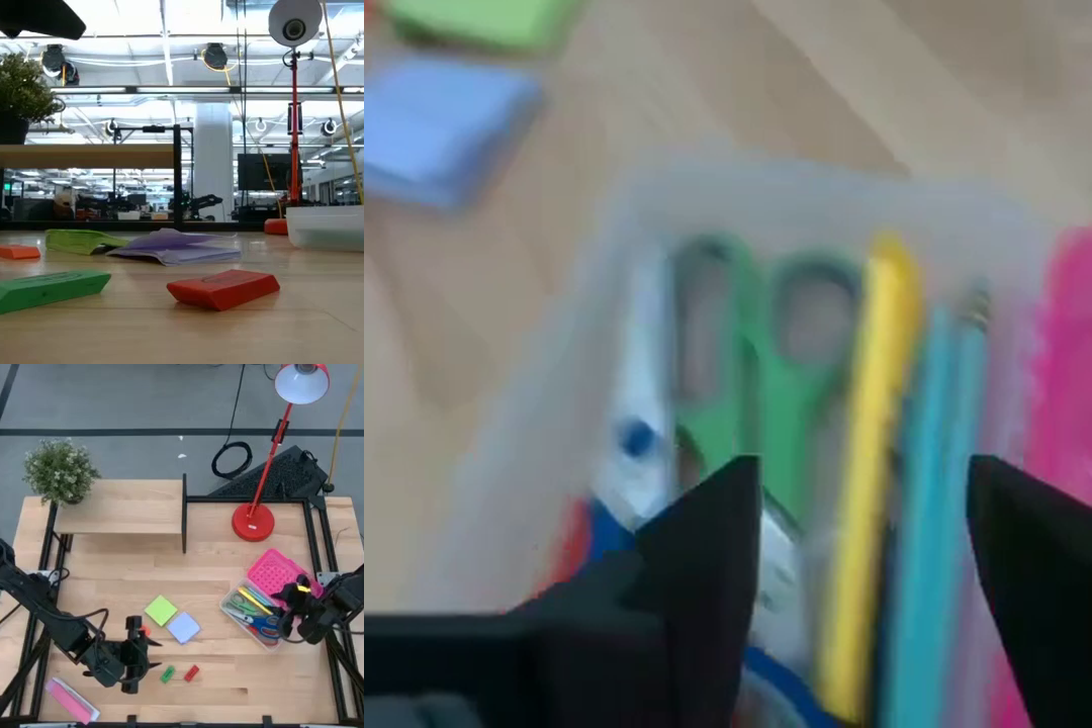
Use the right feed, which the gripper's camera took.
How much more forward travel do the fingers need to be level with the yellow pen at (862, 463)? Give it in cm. About 6.2 centimetres.
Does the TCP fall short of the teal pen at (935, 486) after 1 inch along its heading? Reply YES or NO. YES.
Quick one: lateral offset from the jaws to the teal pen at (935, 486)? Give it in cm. Close to 2.5 centimetres to the right.
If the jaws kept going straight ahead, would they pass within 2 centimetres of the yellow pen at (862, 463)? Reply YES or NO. NO.
